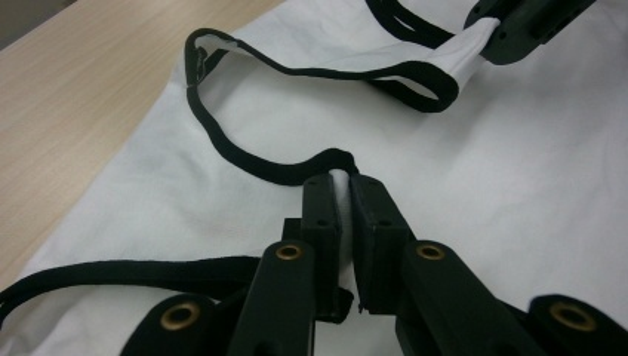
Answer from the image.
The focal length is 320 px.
Of the surface at column 59, row 28 and the surface at column 323, row 338, the one sitting further away is the surface at column 59, row 28.
The depth at the surface at column 211, row 200 is 0.16 metres.
The range from the camera to the surface at column 603, row 195 is 0.13 metres.
